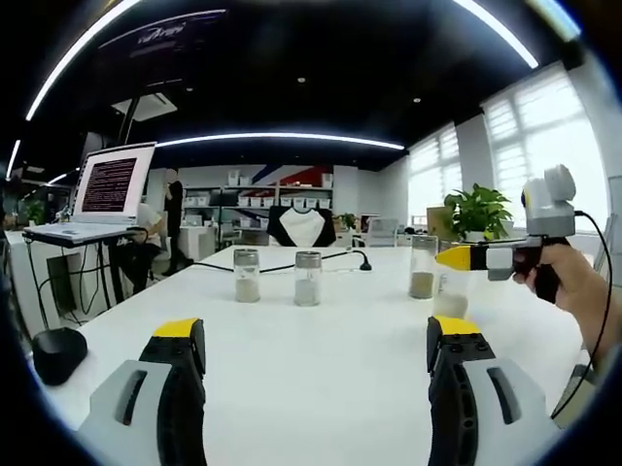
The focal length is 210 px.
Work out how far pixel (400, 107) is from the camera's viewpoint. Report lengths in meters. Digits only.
2.523

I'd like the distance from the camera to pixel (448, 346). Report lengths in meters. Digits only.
0.062

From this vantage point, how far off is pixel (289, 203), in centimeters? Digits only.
500.3

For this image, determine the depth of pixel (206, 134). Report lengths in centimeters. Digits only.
330.1

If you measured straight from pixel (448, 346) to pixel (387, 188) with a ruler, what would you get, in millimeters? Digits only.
5420

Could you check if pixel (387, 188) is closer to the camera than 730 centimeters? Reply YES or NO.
YES

